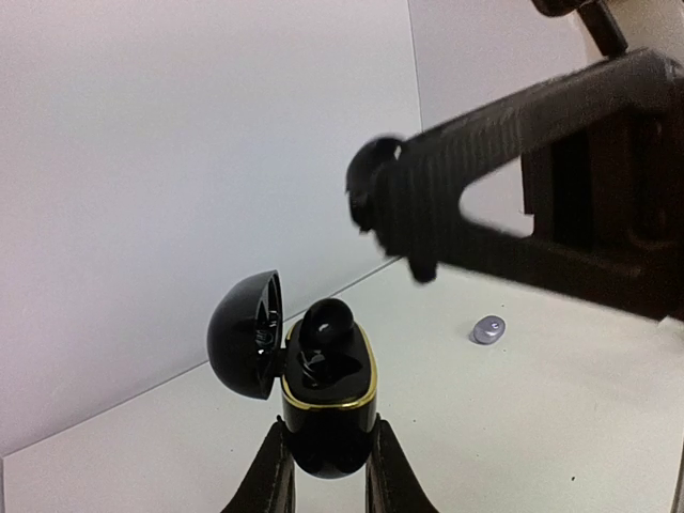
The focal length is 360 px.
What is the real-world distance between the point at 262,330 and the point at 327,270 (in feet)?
2.339

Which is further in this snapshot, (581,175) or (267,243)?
(267,243)

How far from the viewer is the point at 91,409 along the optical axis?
19.09 inches

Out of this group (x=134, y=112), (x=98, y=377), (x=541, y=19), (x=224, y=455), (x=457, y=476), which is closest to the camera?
(x=457, y=476)

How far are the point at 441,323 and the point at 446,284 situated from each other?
152 millimetres

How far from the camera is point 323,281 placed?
80.2 cm

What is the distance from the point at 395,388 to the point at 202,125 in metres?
0.505

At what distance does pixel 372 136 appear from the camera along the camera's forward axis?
0.811 meters

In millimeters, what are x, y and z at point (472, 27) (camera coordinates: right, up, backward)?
(337, 535, -714)

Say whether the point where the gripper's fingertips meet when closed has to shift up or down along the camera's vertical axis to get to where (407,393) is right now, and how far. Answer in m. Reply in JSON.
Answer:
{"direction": "down", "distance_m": 0.154}

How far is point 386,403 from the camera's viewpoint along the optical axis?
1.557ft

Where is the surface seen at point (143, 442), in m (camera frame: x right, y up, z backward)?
(-0.272, -0.278, -0.424)

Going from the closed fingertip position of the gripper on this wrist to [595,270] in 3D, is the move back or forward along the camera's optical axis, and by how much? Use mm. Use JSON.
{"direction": "back", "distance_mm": 33}

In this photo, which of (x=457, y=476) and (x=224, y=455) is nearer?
(x=457, y=476)

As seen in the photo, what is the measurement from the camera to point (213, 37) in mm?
504

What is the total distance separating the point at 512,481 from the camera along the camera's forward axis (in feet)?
1.039

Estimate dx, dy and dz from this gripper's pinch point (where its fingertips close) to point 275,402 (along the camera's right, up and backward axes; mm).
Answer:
(-84, -173, -408)

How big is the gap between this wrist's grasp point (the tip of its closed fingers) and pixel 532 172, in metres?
0.096

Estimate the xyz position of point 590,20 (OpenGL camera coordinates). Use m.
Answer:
(0.080, 0.071, -0.077)

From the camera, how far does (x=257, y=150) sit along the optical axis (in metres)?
0.618

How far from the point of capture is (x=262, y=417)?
47.3 cm

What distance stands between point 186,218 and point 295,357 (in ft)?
1.734

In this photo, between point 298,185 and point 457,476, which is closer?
point 457,476

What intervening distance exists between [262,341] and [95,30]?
547 millimetres

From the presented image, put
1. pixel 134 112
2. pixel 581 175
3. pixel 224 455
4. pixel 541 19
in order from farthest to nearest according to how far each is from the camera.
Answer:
pixel 541 19 → pixel 134 112 → pixel 224 455 → pixel 581 175

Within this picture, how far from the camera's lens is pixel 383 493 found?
0.216ft

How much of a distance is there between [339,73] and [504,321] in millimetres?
594
